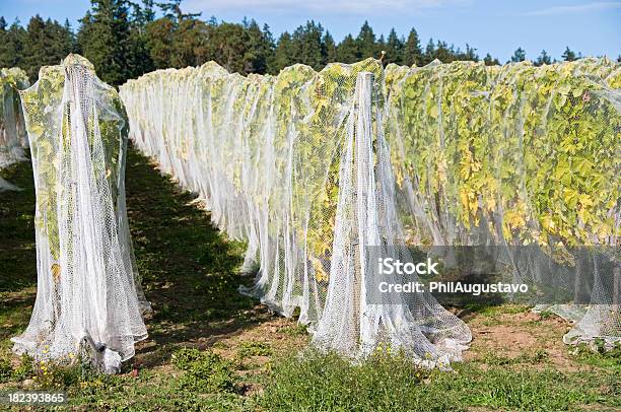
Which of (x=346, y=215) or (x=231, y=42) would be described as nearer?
(x=346, y=215)

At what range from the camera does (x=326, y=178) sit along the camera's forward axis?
18.8 feet

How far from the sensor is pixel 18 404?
4.44m

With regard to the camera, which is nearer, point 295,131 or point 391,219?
point 391,219

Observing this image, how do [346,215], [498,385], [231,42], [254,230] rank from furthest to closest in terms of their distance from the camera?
[231,42] > [254,230] > [346,215] > [498,385]

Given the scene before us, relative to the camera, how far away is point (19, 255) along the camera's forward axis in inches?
342

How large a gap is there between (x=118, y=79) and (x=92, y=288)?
47145 mm

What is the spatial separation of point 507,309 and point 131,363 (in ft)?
10.7

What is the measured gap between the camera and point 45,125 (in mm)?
5387

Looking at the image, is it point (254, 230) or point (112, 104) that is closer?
point (112, 104)

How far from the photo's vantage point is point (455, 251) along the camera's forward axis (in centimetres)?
799

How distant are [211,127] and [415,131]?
3.82m

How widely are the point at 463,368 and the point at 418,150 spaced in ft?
12.7

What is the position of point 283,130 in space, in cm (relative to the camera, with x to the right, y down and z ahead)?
(-25, -70, 710)

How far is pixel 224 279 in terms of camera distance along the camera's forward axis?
782cm

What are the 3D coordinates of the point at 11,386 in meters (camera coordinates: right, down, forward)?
(-1.86, 1.12, 4.76)

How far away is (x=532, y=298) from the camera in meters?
6.77

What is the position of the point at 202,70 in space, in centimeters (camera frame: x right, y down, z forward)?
(-186, -233, 1316)

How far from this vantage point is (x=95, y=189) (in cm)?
518

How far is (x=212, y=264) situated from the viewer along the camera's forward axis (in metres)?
8.58

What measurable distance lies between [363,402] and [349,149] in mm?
1935

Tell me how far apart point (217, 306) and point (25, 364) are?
2.14 metres

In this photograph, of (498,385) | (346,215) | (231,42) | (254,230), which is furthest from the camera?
(231,42)
